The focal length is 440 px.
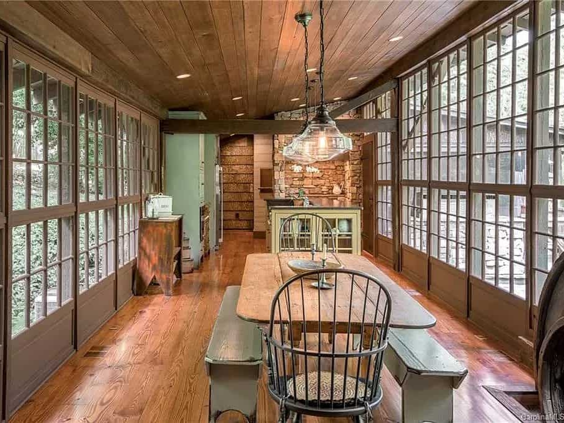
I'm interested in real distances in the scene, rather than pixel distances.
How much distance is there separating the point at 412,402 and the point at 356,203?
24.2 ft

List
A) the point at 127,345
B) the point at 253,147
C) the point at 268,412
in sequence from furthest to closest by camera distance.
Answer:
the point at 253,147, the point at 127,345, the point at 268,412

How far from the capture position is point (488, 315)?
13.2 ft

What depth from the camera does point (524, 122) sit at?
3.59 metres

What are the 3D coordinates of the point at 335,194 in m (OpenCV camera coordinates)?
(1.26, -0.41, 10.41)

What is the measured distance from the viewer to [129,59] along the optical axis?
382cm

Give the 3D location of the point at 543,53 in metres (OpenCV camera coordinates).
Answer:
(1.94, -1.17, 3.32)

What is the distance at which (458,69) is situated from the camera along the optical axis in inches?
187

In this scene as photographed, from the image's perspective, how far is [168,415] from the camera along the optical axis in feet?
8.06

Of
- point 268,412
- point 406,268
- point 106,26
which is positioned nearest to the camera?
point 268,412

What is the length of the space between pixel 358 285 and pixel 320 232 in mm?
2072

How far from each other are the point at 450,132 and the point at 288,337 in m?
3.23

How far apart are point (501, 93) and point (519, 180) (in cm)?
81

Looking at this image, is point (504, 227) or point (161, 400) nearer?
point (161, 400)

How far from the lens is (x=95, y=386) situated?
2.80 meters

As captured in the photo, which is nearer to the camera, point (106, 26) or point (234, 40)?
point (106, 26)

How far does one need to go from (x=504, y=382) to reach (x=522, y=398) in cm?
22

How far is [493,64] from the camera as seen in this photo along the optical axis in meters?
4.04

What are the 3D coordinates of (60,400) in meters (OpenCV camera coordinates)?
(-1.34, 1.14, 2.61)

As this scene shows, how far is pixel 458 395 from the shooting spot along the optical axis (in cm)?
275

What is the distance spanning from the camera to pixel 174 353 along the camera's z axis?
338 centimetres

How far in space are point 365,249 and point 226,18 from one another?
5.96m
